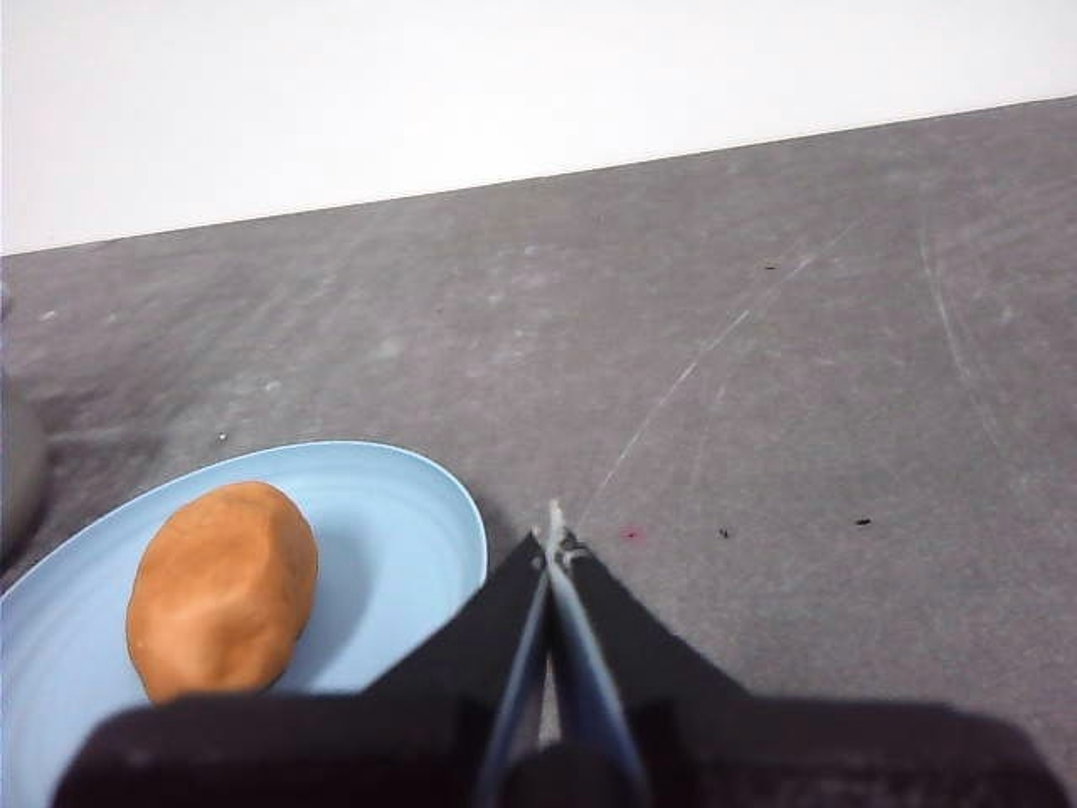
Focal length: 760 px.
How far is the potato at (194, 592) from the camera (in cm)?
25.3
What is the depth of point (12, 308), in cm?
68.5
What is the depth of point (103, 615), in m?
0.316
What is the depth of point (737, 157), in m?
0.710
